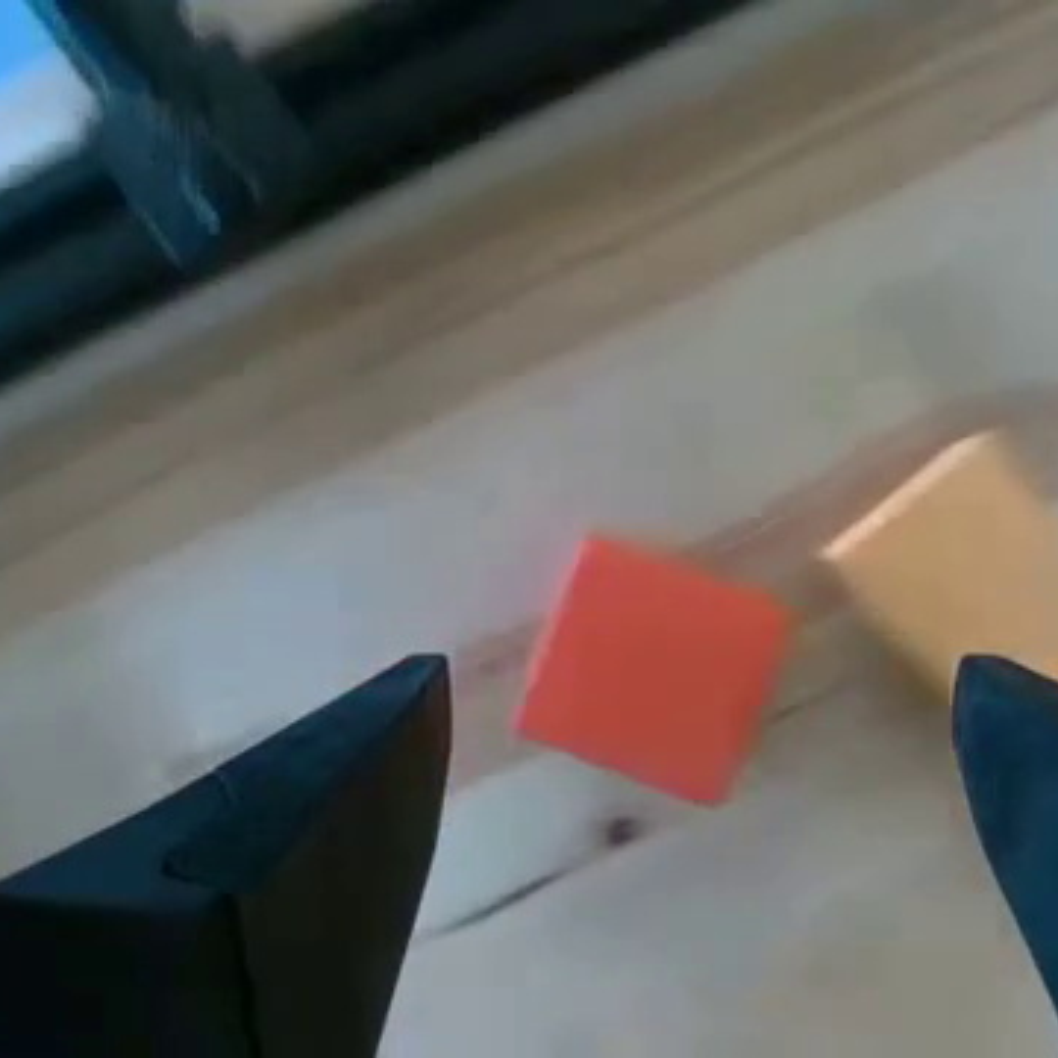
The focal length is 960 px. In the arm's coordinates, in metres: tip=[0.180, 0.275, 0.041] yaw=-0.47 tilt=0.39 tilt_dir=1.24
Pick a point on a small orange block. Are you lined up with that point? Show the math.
Small orange block: pixel (662, 642)
Spot straight below the gripper: (707, 672)
Gap right in the picture ~ -0.007 m
Gap up in the picture ~ 0.004 m
Picture right, in the arm's axes = (cos(yaw), sin(yaw)) = (cos(-0.47), sin(-0.47)) = (0.892, -0.453)
Picture up, in the arm's axes = (-sin(yaw), cos(yaw)) = (0.453, 0.892)
Move = gap right * picture right + gap up * picture up = -0.007 * (0.892, -0.453) + 0.004 * (0.453, 0.892) = (-0.004, 0.007) m
New position = tip + move = (0.180, 0.275) + (-0.004, 0.007) = (0.176, 0.282) m
Distance to move = sqrt((-0.004)**2 + 0.007**2) = 0.008 m
Lined up (within 0.02 m)? 0.008 < 0.02, so yes
